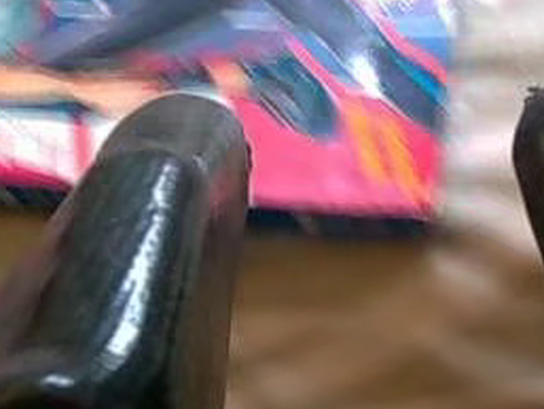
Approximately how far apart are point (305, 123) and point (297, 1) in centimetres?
5.4

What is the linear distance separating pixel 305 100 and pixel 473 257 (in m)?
0.070

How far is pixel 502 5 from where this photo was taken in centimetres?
29.0

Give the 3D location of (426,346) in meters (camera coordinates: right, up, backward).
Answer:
(0.043, -0.040, -0.233)

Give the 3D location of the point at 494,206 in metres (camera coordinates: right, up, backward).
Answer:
(0.064, -0.001, -0.242)

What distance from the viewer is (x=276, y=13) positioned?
28.6 cm

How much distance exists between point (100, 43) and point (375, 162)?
10.2cm

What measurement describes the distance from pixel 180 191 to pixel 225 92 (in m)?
0.199

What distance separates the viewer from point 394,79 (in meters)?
0.262

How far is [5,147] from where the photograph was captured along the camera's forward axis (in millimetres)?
262

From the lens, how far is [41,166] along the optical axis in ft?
0.838

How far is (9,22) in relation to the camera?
0.970 ft

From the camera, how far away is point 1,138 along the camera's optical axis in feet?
0.869

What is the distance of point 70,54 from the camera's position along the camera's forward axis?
284mm

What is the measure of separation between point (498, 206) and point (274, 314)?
2.84 inches

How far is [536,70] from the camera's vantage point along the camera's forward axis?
0.270 metres

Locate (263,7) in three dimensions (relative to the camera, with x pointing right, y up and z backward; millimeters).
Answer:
(-3, 65, -289)
